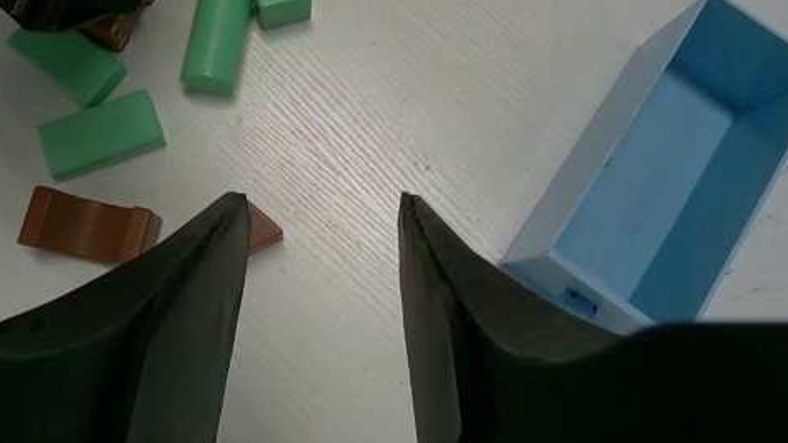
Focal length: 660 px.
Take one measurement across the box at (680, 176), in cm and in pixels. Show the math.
Physical size ≈ 9.4 cm
Opposite edges: (591, 119), (749, 221)
Size in pixels = √((749 - 591)² + (221 - 119)²) = 188 px
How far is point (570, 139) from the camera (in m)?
0.380
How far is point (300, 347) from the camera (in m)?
0.339
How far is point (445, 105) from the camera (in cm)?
37.8
